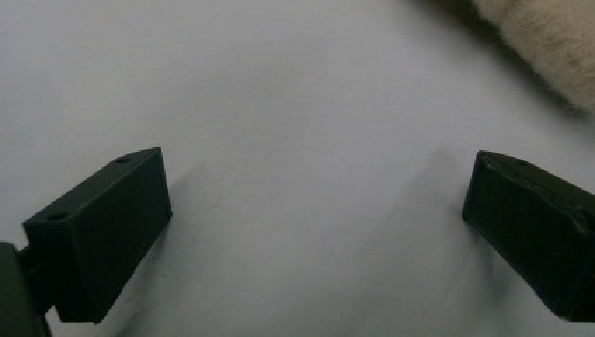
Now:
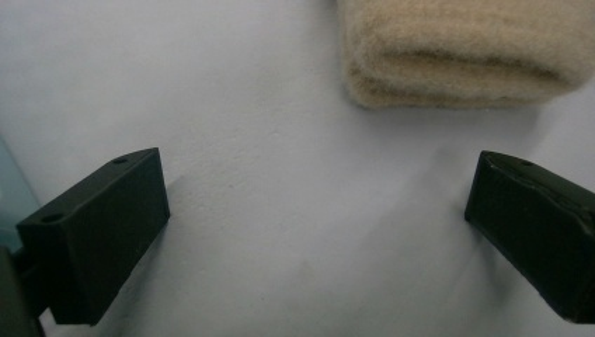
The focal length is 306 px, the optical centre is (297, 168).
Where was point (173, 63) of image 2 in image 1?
[109, 128]
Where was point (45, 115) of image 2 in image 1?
out of view
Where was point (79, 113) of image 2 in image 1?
[0, 191]
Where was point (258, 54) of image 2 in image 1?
[203, 112]
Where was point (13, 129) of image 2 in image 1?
out of view
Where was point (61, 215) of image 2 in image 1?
on the gripper
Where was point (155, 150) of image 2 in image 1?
on the gripper
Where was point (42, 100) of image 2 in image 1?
out of view
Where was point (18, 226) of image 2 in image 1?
on the gripper
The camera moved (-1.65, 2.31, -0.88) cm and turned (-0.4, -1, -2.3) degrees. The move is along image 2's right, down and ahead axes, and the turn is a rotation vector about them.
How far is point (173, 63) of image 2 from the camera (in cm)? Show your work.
Match in image 1: (109, 128)
Lens distortion: small
Without the rotation = (109, 128) rotated by (0.4, 1, 2.3) degrees = (118, 119)
Shift in y = 119 − 63 = 56 px
Pixels from centre = 119 − 168 = -49 px
Depth = (focal length × move down − pixels from centre × move ahead) ÷ shift = (306 × 2.31 − (-49) × (-0.88)) ÷ 56 = (706.86 − 43.12) ÷ 56 = 663.74 ÷ 56 = 11.9 cm
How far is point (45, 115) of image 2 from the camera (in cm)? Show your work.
Match in image 1: out of view, so can't triangulate
Depth ≈ 10.9 cm
